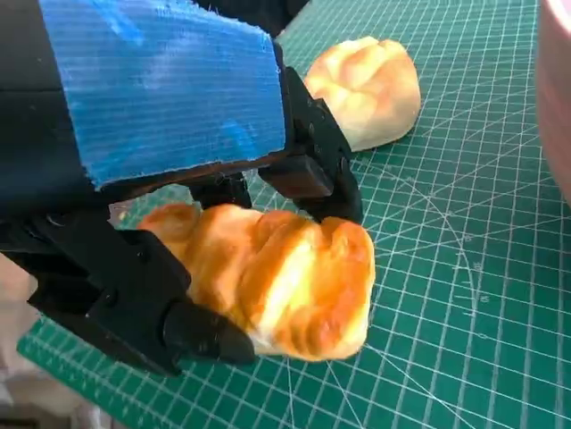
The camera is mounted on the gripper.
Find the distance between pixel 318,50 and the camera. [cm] Pixel 318,50 sits about 32.1 centimetres away.
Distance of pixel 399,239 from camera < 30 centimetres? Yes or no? Yes.
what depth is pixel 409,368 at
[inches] About 5.4 inches from the camera.
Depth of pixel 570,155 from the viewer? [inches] Roughly 4.4 inches.
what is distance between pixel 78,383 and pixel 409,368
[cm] My estimate is 15.2 centimetres.
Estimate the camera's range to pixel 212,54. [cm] About 6.8 centimetres.
